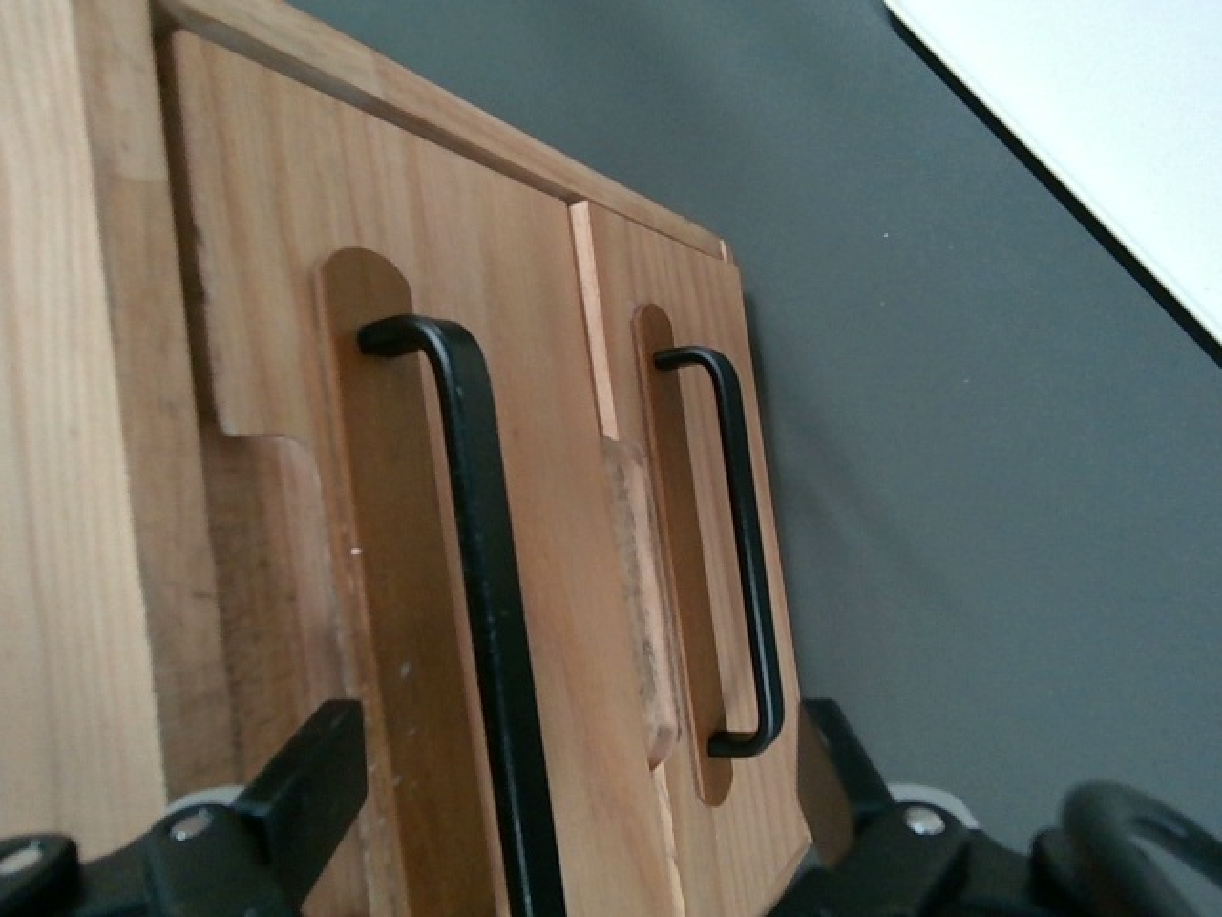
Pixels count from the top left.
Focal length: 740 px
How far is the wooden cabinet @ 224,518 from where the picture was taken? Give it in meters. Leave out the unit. 0.151
